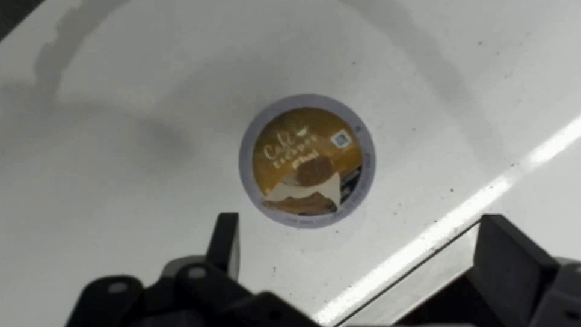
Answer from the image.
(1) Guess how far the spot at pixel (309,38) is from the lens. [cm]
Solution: 20.1 centimeters.
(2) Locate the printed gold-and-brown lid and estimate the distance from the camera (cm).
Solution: (307,161), 16.3 centimeters
